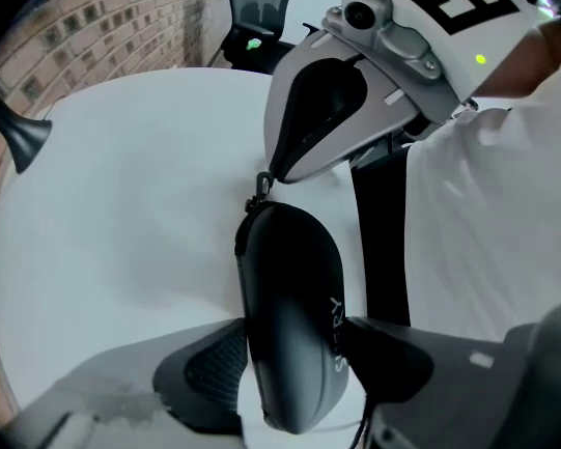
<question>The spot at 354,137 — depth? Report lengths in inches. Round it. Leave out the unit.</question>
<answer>3</answer>
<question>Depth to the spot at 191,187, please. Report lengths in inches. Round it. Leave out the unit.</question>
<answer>5</answer>
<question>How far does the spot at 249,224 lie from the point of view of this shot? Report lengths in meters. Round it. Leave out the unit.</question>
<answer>0.09</answer>
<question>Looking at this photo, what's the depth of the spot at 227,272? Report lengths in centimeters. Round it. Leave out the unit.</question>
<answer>13</answer>
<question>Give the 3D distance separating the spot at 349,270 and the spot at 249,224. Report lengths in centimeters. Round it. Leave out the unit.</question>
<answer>13</answer>
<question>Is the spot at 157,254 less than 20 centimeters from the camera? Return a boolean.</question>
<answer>True</answer>
